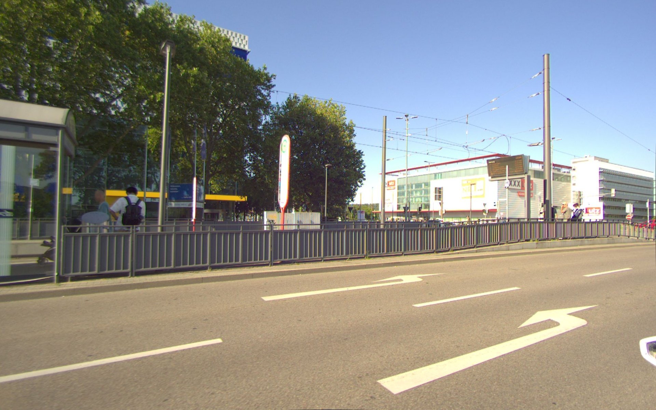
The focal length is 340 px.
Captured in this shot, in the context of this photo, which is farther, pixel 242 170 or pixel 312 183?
pixel 312 183

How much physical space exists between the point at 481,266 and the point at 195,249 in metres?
7.30

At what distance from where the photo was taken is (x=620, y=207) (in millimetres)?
47114

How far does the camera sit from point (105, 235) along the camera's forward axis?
629 centimetres

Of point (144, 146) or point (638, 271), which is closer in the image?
point (638, 271)

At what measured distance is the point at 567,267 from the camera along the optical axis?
373 inches

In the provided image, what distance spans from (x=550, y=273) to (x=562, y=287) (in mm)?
1731

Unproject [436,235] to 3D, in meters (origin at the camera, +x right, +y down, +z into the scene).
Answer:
(3.48, 0.88, 11.09)

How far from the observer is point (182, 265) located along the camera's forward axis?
7.04 m

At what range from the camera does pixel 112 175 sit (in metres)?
47.9

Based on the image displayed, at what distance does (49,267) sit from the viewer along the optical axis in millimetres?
6997

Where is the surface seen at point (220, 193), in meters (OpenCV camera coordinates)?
(-17.79, -2.15, 54.23)

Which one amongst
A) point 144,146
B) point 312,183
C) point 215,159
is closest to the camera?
point 144,146

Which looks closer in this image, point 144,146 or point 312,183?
point 144,146

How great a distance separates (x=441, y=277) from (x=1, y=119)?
871 centimetres

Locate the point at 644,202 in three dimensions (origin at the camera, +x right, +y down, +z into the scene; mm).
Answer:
(20215, -326, 21687)

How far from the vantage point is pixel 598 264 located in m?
10.2

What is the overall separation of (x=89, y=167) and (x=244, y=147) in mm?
13543

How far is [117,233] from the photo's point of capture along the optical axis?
629 centimetres

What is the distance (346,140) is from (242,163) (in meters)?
14.1

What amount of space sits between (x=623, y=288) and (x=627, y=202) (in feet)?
175

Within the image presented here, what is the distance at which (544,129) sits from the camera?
52.1ft

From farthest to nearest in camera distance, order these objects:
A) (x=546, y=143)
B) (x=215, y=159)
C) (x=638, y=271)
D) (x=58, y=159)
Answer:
(x=215, y=159) → (x=546, y=143) → (x=638, y=271) → (x=58, y=159)
